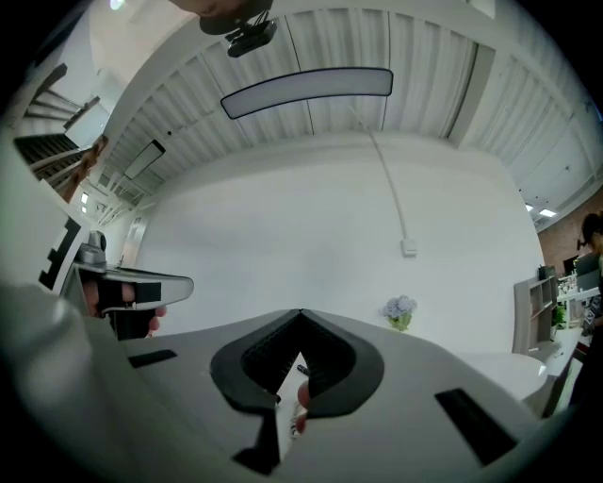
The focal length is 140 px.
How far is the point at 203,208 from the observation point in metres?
1.224

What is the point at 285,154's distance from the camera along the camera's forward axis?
4.060ft

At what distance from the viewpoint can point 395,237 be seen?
2.460 feet

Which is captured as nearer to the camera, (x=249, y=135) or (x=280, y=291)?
(x=280, y=291)

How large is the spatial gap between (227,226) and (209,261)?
30.4cm

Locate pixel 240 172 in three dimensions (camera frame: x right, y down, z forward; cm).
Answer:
(-60.7, -68.6, 128.8)

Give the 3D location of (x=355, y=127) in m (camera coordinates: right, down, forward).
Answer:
(0.555, -1.146, 1.174)

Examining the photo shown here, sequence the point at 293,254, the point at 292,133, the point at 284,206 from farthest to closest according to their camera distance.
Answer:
the point at 292,133 → the point at 284,206 → the point at 293,254

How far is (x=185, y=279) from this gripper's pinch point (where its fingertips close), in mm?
122

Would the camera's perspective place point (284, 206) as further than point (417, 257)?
Yes

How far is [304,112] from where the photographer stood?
3.575ft

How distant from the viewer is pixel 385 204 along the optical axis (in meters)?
0.837

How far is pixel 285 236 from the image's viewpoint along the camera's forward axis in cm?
90.4

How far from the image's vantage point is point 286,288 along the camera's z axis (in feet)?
2.566

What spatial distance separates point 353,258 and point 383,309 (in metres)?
0.317

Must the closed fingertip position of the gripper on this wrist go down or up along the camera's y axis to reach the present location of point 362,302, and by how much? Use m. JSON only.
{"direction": "down", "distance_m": 0.268}

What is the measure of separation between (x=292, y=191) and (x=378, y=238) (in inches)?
26.55

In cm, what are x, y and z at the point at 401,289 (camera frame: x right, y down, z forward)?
(53.6, 26.0, 64.4)

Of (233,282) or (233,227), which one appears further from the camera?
(233,227)

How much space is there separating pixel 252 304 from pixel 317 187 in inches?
35.28

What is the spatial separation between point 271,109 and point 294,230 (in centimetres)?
123.3

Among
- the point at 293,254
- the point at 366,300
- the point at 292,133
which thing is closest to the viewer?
the point at 366,300

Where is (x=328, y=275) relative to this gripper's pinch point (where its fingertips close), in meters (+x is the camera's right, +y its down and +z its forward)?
(0.156, 0.142, 0.652)

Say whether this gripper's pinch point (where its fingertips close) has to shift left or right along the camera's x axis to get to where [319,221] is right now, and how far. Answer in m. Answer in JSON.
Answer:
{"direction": "right", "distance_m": 0.126}

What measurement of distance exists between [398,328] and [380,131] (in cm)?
165.6

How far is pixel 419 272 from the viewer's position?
64.7 centimetres

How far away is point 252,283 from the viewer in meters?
0.833
